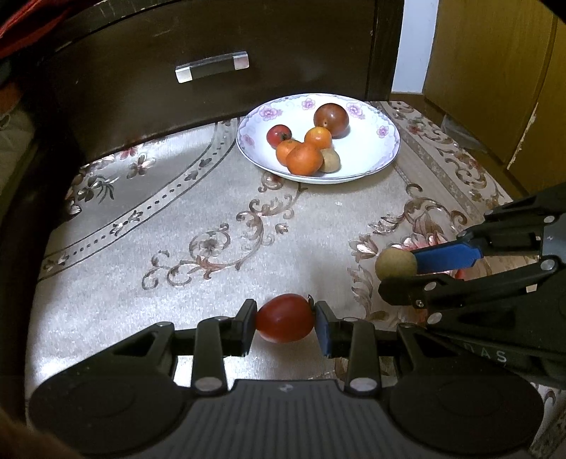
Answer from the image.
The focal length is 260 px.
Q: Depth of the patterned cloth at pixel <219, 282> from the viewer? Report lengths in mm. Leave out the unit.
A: 202
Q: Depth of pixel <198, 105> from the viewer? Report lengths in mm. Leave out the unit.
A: 305
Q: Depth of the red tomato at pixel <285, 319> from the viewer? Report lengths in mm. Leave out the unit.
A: 135
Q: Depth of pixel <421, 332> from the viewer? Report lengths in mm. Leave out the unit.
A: 86
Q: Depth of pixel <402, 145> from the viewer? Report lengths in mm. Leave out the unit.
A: 293
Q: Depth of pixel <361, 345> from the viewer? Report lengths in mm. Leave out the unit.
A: 80
